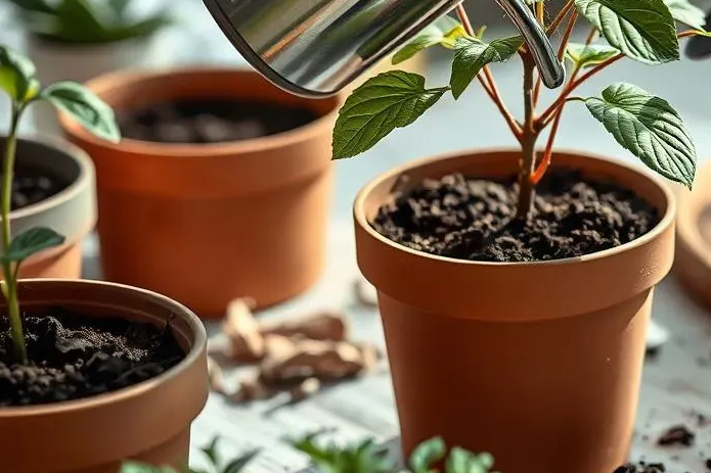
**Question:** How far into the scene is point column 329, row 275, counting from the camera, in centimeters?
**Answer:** 110.3

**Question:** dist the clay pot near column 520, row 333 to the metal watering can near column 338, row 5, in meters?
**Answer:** 0.133

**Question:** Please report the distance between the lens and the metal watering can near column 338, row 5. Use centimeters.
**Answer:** 86.2

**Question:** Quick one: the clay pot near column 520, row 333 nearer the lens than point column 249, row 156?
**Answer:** Yes.

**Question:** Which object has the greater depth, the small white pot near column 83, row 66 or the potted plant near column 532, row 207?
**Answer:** small white pot

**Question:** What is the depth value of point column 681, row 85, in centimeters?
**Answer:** 131.9

